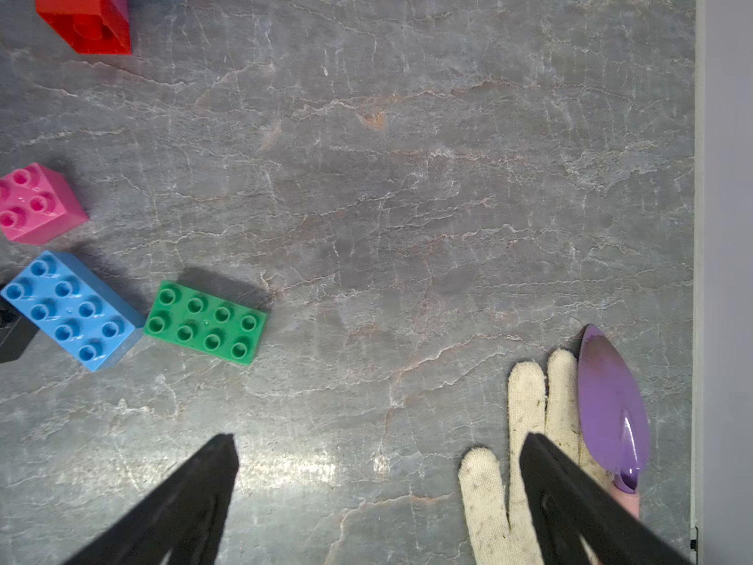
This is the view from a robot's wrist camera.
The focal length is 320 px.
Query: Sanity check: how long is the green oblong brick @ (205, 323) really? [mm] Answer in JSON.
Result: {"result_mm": 65}
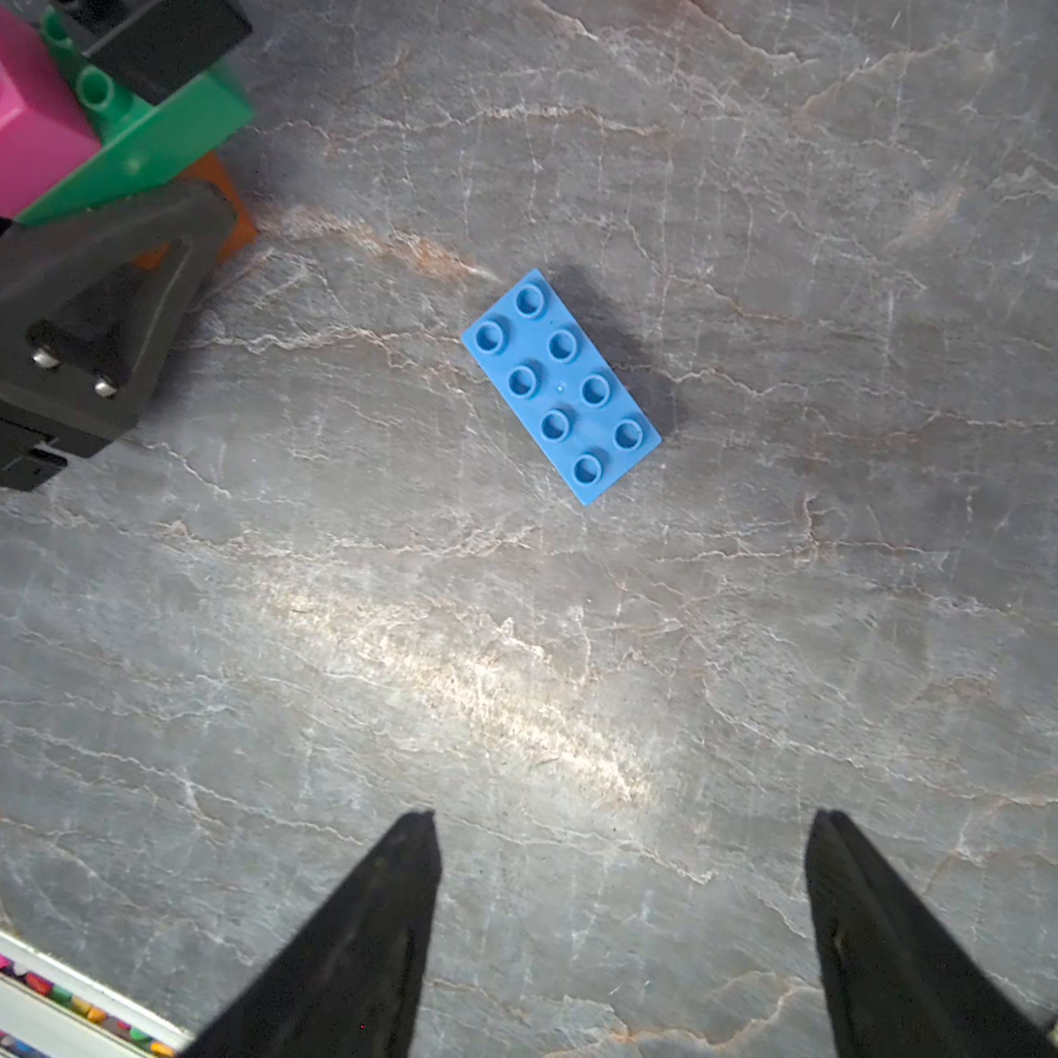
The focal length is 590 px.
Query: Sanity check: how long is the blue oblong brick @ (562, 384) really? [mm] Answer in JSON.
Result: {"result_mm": 64}
